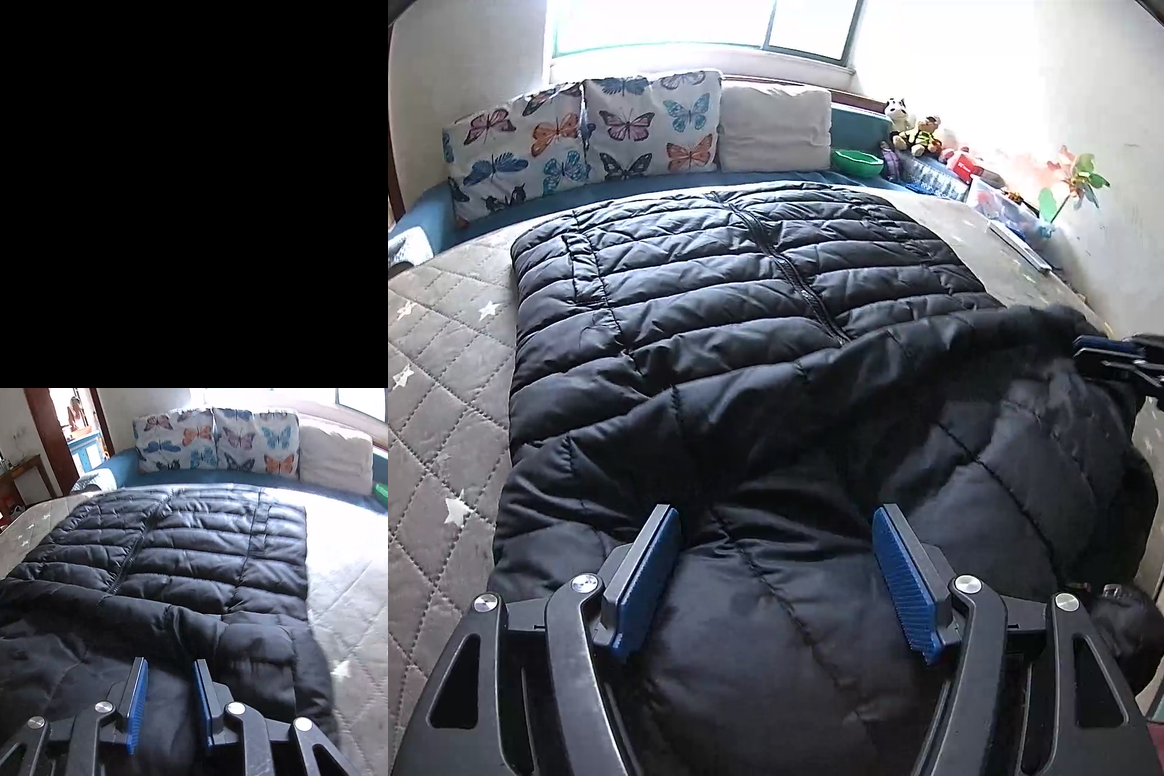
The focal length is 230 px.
The real-world distance between pixel [162, 555] and pixel [237, 574] is approximately 9 centimetres.
The real-world distance between pixel [112, 653] and pixel [125, 574] is approximately 11 centimetres.
The real-world distance between pixel [213, 749] and pixel [344, 552] is approximately 34 centimetres.
The camera sees pixel [125, 574] at a depth of 25 centimetres.
Pixel [112, 653] is at a depth of 17 centimetres.
